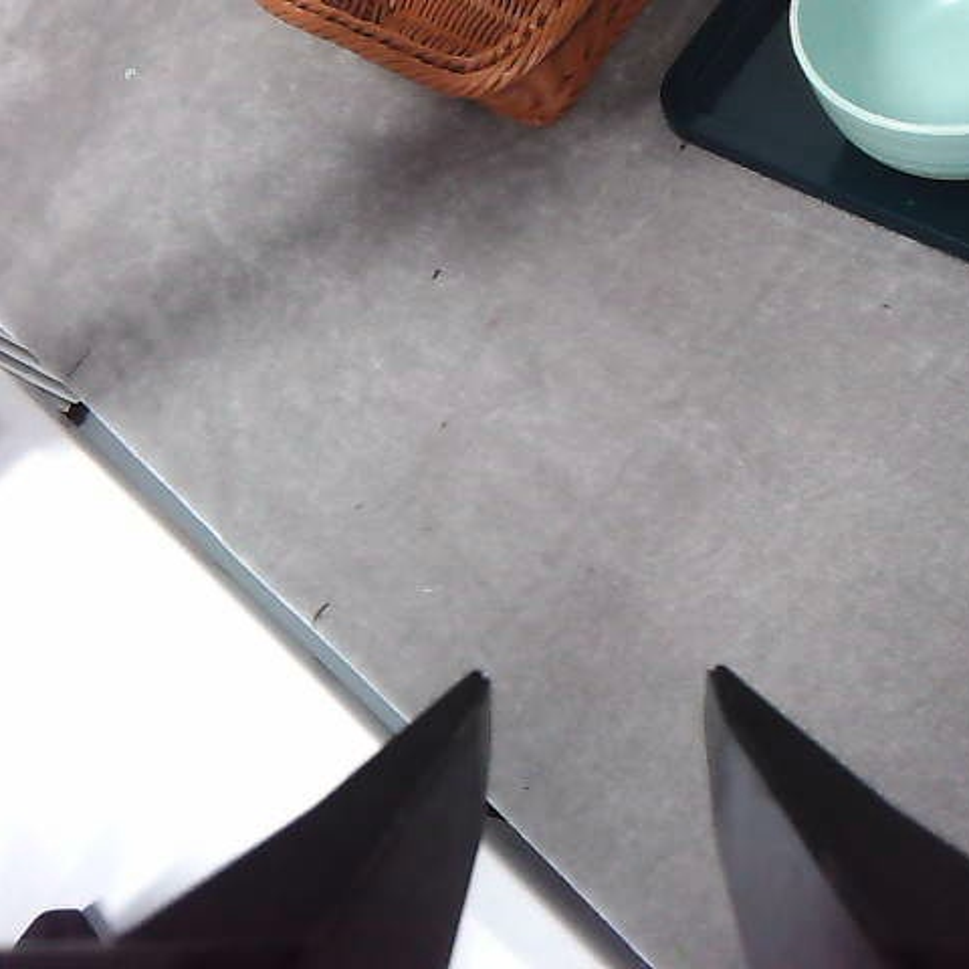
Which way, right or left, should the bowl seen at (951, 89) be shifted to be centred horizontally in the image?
left

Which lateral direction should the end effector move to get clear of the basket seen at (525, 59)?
right

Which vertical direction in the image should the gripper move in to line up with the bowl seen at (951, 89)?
up

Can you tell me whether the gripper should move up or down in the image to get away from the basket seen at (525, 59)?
down

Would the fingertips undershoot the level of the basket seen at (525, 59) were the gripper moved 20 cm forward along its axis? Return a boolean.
True

